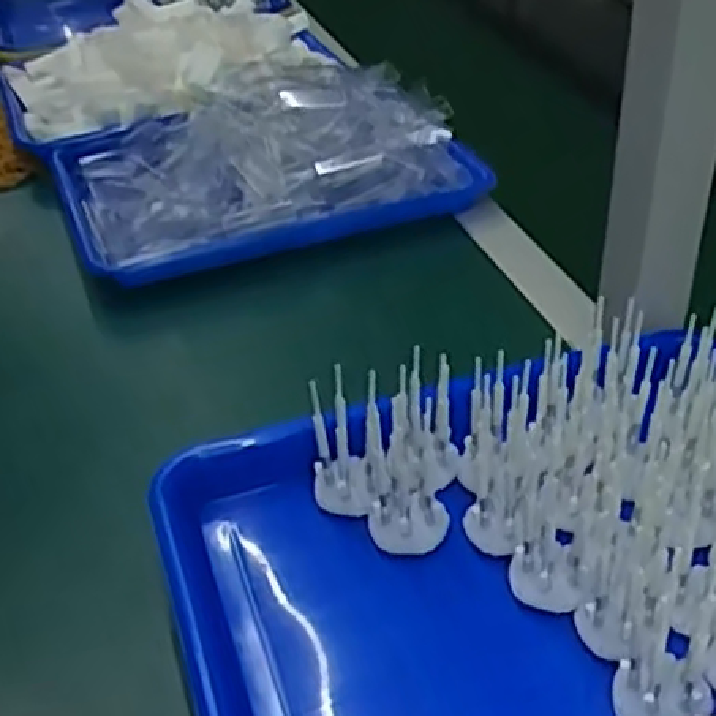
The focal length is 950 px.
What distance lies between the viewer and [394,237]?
767 mm

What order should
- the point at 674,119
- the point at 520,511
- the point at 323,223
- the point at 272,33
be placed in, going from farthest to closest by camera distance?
the point at 272,33 → the point at 323,223 → the point at 674,119 → the point at 520,511

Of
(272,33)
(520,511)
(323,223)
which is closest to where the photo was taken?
(520,511)

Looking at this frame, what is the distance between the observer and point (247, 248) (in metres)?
0.735

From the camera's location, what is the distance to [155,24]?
3.253 ft

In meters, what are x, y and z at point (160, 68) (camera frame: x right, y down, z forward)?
(-0.185, -0.272, 0.930)

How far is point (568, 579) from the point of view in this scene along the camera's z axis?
41.6cm

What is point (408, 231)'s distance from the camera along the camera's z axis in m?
0.772

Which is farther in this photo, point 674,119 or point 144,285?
point 144,285

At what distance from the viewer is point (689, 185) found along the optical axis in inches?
20.71

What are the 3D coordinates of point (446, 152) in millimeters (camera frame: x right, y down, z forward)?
(76, -174, 810)

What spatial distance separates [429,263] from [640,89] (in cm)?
27.6

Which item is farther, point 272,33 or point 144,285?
point 272,33

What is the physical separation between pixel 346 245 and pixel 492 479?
0.347 meters

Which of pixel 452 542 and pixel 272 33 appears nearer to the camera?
pixel 452 542

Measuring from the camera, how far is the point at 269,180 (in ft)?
2.525

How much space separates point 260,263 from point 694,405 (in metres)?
0.390

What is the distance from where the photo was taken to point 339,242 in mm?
755

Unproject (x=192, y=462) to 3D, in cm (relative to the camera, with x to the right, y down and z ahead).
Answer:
(-8.3, 5.3, 48.5)

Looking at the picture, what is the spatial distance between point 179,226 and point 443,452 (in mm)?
342

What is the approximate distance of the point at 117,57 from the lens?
0.977 metres

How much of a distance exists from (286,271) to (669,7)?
367mm

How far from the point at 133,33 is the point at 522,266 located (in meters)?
0.453
